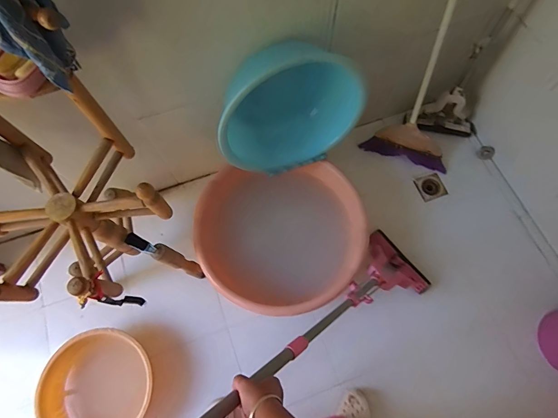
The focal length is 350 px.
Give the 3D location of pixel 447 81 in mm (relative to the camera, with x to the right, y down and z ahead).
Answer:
(649, -493, 1339)

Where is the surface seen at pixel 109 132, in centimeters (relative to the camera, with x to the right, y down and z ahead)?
(-41.3, -18.7, 84.7)

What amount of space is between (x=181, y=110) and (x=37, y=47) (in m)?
0.54

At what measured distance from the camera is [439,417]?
45.02 inches

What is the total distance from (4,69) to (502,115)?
155.4cm

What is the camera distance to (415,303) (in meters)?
1.27

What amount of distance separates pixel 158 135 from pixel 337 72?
0.60 meters

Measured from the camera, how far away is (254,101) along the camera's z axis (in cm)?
110.9

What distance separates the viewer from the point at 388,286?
3.704 ft

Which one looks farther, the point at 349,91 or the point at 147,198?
the point at 349,91

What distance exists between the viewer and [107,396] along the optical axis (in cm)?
112.9

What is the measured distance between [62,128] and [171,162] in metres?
0.36

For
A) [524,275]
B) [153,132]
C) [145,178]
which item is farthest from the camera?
[524,275]

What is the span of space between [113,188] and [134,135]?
0.19 m

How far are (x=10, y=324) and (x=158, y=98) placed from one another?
0.99 meters

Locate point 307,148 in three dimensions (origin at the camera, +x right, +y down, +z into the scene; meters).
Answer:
(0.097, -0.211, 1.207)

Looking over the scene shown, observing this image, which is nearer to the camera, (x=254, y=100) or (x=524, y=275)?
(x=254, y=100)

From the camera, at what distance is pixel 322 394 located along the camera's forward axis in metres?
1.21

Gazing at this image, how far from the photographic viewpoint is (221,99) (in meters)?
1.08

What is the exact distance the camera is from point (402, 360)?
1220 millimetres

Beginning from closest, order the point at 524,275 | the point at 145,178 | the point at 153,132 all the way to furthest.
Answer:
the point at 153,132 < the point at 145,178 < the point at 524,275

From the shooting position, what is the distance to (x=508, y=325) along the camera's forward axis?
1.18 meters

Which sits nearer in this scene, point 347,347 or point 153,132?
point 153,132
